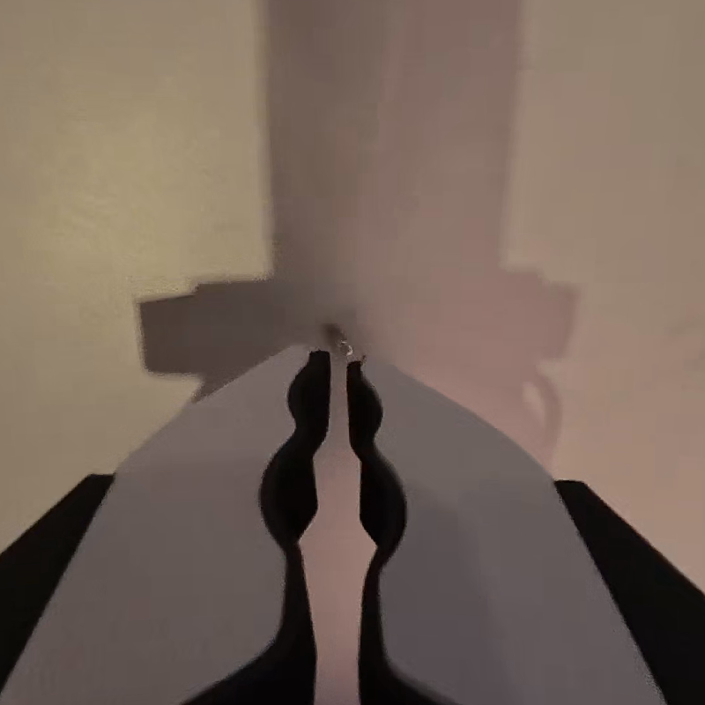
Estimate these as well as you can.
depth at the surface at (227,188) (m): 0.15
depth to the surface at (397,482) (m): 0.09
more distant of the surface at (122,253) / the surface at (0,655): surface at (122,253)
